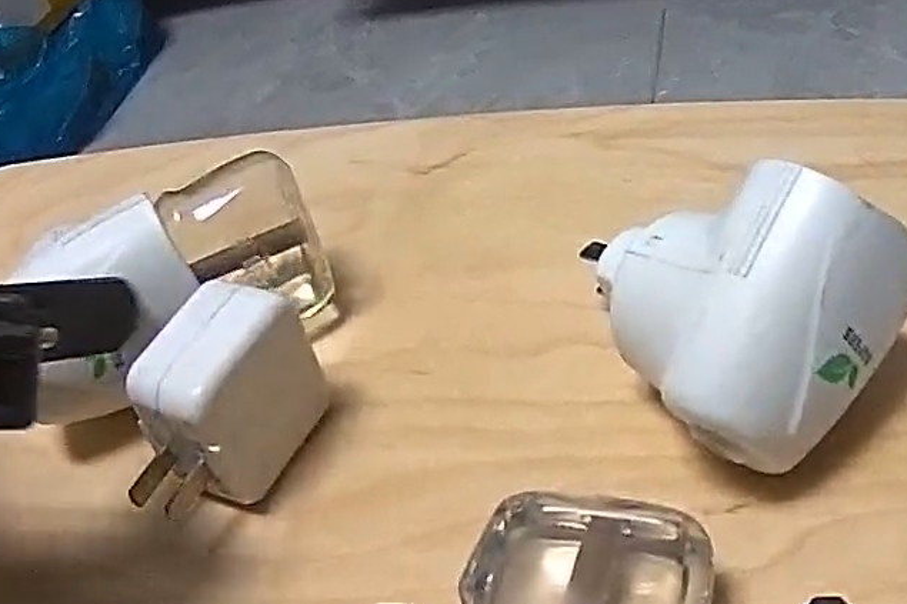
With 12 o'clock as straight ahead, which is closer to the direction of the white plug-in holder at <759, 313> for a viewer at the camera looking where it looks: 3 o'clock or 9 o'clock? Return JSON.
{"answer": "3 o'clock"}
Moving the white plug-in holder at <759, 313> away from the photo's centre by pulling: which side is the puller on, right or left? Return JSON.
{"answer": "right"}
